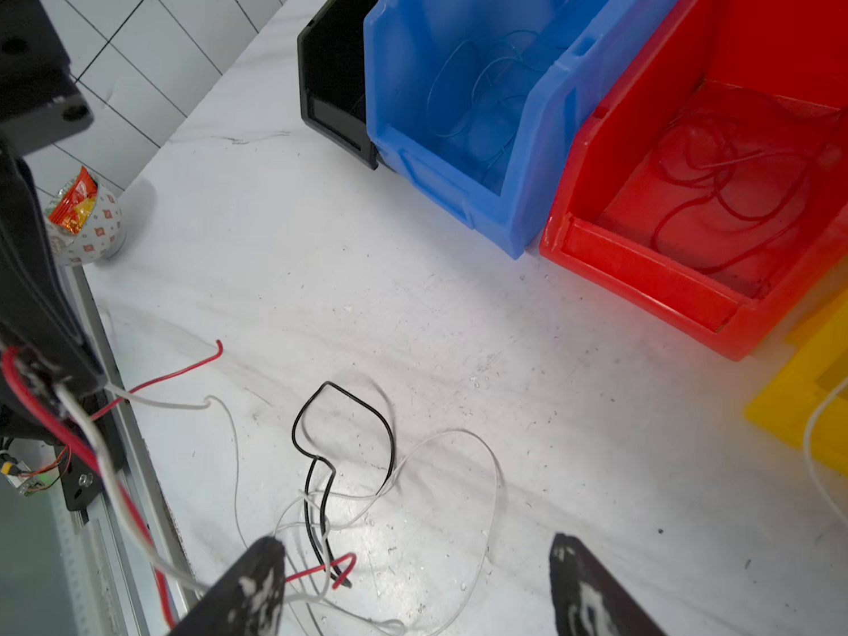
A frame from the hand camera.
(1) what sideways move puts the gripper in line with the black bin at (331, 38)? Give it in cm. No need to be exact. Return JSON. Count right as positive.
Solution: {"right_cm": -8}
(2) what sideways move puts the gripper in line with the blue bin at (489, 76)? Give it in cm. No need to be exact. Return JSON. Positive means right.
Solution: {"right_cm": 6}
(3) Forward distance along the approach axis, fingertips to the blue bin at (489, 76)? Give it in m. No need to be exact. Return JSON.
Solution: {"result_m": 0.33}
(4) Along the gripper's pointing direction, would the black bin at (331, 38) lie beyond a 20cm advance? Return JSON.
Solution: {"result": true}
